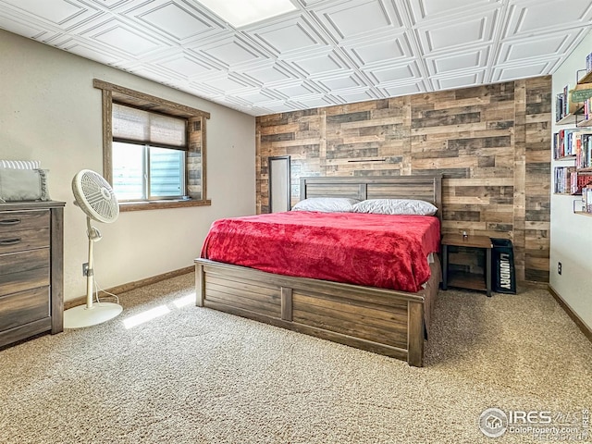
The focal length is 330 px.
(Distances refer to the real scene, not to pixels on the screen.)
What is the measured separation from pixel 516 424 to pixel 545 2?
8.50 ft

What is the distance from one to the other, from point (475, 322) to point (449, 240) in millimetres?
1175

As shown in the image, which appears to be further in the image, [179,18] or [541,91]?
[541,91]

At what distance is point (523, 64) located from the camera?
10.6 ft

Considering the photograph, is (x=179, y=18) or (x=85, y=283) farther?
(x=85, y=283)

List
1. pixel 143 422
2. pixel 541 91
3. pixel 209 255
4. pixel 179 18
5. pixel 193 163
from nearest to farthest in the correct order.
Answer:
pixel 143 422 → pixel 179 18 → pixel 209 255 → pixel 541 91 → pixel 193 163

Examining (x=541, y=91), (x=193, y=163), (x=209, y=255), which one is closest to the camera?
(x=209, y=255)

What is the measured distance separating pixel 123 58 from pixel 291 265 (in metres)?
2.54

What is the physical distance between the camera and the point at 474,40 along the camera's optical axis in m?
2.72

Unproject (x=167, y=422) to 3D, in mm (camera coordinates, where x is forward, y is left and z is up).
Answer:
(1542, 607, -950)

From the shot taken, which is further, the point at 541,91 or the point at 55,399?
the point at 541,91

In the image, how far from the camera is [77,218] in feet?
10.2

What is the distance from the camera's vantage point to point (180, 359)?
2.13 meters

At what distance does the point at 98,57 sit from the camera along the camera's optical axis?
3.09 meters

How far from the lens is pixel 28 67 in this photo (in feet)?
8.94

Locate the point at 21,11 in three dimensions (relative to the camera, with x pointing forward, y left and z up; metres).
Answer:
(2.28, 1.92, 1.48)

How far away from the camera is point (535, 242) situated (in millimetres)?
3736

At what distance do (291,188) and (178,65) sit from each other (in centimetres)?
257

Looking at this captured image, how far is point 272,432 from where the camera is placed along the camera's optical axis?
58.1 inches

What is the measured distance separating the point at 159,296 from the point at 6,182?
1667mm

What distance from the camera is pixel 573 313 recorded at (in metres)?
2.74

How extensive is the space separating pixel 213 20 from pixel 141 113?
6.50 feet

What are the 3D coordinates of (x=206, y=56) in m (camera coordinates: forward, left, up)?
(3.06, 0.84, 1.55)
